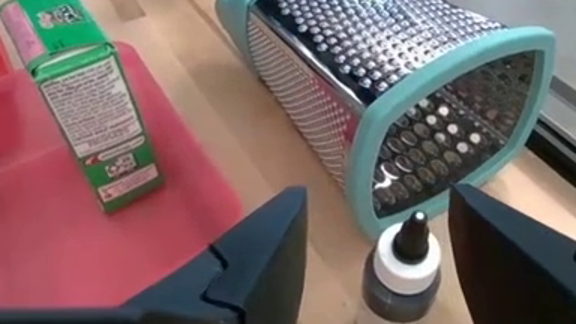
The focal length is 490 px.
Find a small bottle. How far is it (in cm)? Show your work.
Pixel: (402, 275)
Edges: (363, 282), (436, 293)
Size in the image = √((436 − 363)² + (293 − 282)²) = 74 px
Real size ≈ 3.2 cm
Depth = focal length × real size / size in the image = 490 × 3.2 / 74 = 21.2 cm
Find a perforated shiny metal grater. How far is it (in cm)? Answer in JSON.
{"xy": [407, 83], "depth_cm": 24.0}
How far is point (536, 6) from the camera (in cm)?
213.9
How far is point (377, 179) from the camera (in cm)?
32.9
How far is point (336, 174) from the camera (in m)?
0.304
